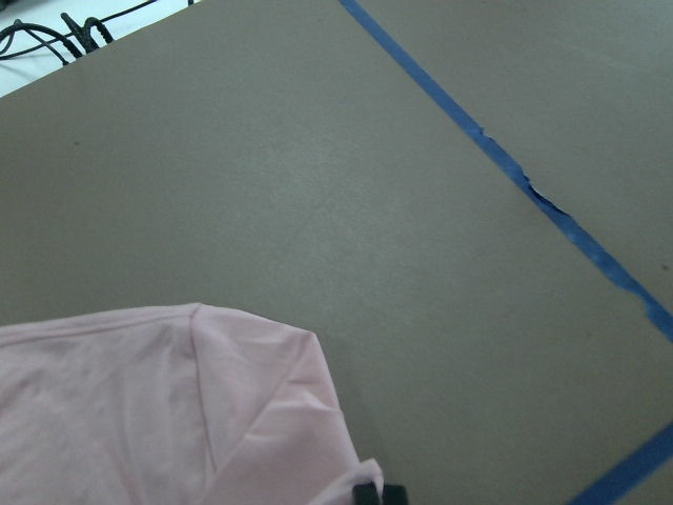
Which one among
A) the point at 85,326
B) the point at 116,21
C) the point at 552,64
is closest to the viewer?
the point at 85,326

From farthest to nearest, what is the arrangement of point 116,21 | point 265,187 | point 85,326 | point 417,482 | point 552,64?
point 116,21, point 552,64, point 265,187, point 85,326, point 417,482

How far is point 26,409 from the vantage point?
9.51 inches

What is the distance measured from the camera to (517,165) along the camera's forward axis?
11.02 inches

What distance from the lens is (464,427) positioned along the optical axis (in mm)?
219

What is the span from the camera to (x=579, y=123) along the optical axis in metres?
0.289

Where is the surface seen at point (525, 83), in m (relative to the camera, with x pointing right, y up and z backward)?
(0.118, 0.106, -0.307)

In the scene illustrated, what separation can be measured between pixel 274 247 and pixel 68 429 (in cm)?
13.5

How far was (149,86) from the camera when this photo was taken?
340 millimetres

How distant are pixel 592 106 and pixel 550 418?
18.9cm

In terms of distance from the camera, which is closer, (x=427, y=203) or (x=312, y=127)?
(x=427, y=203)

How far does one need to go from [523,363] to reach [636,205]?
0.111m

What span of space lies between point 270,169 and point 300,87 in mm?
68

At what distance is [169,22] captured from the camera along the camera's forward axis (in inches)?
14.60

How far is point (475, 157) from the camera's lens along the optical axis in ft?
0.937

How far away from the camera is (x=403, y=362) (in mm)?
235

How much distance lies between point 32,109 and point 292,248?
0.742 ft

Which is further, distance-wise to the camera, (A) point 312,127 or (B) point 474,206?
(A) point 312,127

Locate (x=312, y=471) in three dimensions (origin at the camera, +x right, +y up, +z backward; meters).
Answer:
(-0.011, -0.097, -0.213)

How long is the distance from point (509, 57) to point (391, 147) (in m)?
0.105

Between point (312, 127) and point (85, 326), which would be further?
point (312, 127)

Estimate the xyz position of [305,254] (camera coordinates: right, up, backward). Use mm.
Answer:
(-18, -2, -268)

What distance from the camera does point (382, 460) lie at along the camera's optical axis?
0.710 ft
